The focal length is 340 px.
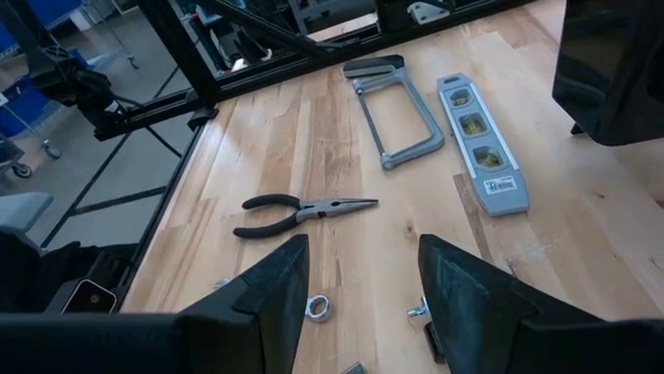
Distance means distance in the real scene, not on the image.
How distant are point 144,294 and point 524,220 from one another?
14.90 inches

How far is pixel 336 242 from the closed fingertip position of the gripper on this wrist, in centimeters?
21.5

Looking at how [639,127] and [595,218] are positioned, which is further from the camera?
[595,218]

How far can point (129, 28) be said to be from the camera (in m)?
5.37

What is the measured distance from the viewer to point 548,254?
24.9cm

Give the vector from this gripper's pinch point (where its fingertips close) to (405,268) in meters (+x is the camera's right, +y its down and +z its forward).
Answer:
(0.049, 0.048, 0.170)

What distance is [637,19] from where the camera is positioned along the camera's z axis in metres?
0.18

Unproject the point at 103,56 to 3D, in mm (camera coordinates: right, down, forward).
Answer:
(-2822, -1610, 4060)

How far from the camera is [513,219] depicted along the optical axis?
278 mm

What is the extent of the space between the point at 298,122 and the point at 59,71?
1.531ft

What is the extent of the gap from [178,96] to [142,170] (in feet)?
6.43

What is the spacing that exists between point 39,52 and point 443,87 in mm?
682

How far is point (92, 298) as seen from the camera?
0.33m

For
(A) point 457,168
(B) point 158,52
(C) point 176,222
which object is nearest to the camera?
(A) point 457,168

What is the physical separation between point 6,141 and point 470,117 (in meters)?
3.89

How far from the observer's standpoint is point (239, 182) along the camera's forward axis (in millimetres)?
442

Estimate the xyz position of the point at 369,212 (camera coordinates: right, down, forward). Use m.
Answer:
(0.036, 0.024, 0.334)

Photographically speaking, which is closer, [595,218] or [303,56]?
[595,218]

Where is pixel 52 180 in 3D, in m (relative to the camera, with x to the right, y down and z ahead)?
(-2.323, -0.068, 2.739)

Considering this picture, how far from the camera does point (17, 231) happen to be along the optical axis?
0.50 meters

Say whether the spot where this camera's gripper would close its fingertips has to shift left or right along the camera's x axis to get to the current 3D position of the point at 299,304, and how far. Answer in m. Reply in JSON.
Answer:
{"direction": "left", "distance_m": 0.019}

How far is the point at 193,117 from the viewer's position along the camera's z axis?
0.62 m

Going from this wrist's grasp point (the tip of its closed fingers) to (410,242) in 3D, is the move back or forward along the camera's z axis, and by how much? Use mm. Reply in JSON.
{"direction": "forward", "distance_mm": 186}

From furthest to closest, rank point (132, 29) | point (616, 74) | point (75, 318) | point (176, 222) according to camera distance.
point (132, 29) > point (176, 222) > point (616, 74) > point (75, 318)

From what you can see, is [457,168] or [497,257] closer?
[497,257]

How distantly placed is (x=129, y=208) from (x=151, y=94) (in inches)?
63.66

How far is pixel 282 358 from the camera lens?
7.3 centimetres
